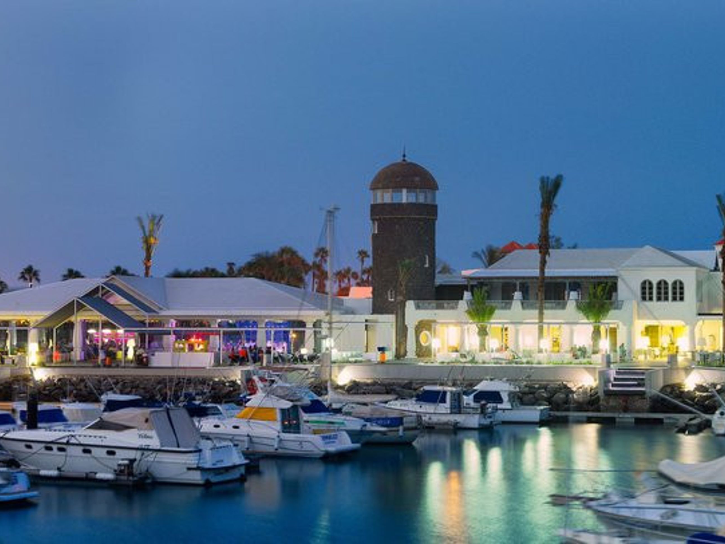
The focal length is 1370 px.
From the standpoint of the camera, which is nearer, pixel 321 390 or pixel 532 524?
pixel 532 524

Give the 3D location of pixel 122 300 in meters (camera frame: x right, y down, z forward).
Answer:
(-12.43, 1.49, 71.03)

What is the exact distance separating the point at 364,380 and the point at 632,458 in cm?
2038

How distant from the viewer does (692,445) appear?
4816cm

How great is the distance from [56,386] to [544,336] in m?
24.1

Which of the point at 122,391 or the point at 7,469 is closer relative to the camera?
the point at 7,469

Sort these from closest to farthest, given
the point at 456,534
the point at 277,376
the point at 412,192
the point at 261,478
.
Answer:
the point at 456,534, the point at 261,478, the point at 277,376, the point at 412,192

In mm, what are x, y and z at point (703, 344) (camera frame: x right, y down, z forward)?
(17437, 3704, 69869)

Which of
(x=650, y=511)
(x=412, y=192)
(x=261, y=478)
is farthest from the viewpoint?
(x=412, y=192)

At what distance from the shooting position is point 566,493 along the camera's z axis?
1454 inches

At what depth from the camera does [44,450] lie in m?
39.0

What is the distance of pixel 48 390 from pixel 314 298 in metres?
17.2

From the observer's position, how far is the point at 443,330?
72.0 meters

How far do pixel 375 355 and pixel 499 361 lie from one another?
7303 mm

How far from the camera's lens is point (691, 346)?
2687 inches

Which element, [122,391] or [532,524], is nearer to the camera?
[532,524]

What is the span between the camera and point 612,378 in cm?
5914

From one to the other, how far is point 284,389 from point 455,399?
8.72 metres

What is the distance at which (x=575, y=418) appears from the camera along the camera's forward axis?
58.0 meters

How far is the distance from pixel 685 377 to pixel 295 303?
22109 millimetres

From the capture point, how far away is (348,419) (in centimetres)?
4757

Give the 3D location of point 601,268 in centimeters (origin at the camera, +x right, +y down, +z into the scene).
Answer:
(1288, -18, 7365)

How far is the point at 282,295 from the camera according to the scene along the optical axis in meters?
74.2
